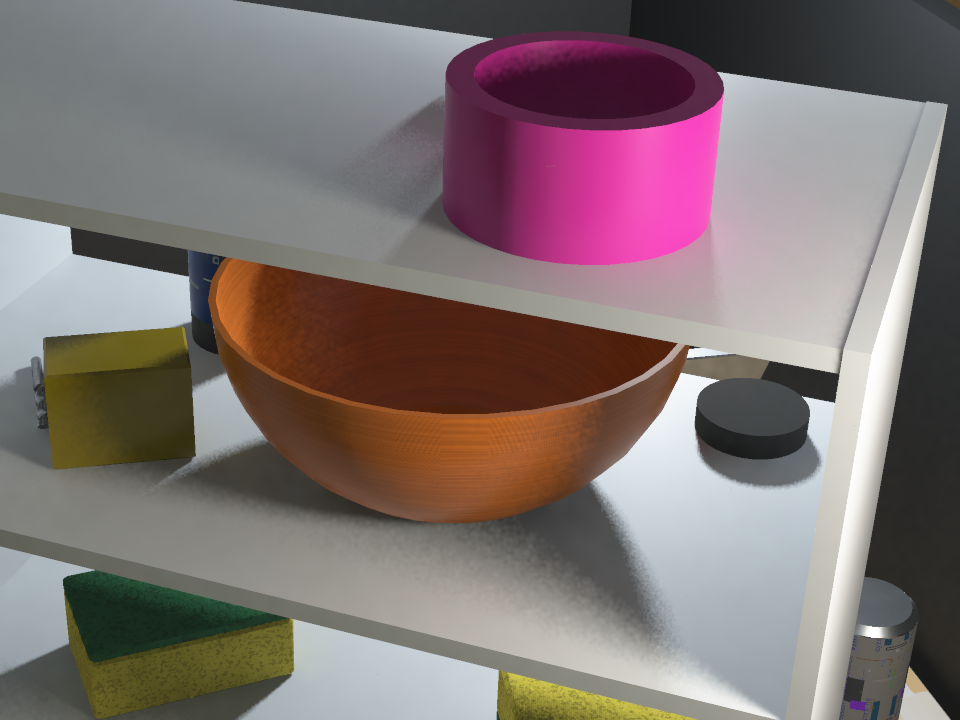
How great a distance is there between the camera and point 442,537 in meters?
0.70

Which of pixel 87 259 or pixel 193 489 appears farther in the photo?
pixel 87 259

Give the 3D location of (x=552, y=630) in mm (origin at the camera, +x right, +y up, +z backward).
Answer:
(27, -101, -653)

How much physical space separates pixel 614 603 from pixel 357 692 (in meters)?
0.22

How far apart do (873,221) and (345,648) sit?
37.7 centimetres

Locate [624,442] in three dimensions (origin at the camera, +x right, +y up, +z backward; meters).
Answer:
(0.055, -0.032, -0.672)

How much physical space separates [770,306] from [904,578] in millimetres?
631

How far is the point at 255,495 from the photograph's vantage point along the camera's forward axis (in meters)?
0.72

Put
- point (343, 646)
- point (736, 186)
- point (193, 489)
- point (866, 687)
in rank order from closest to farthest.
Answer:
point (736, 186) < point (193, 489) < point (343, 646) < point (866, 687)

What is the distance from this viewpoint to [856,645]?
94.7 centimetres

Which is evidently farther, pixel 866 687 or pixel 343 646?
pixel 866 687

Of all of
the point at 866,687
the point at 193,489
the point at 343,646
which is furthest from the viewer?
the point at 866,687

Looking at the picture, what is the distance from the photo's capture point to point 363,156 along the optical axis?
25.89 inches

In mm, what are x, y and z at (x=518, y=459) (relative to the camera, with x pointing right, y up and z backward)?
(14, -36, -642)

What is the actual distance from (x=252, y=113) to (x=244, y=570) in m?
0.18

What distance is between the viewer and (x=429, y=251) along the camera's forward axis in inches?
23.21

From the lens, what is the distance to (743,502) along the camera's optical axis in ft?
2.40

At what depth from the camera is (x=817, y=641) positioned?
1.945 ft

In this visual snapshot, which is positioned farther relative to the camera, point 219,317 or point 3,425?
point 3,425

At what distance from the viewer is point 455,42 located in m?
0.77

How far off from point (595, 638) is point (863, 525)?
140 millimetres

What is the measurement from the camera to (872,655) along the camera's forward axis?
947 millimetres

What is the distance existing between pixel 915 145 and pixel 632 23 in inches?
32.98
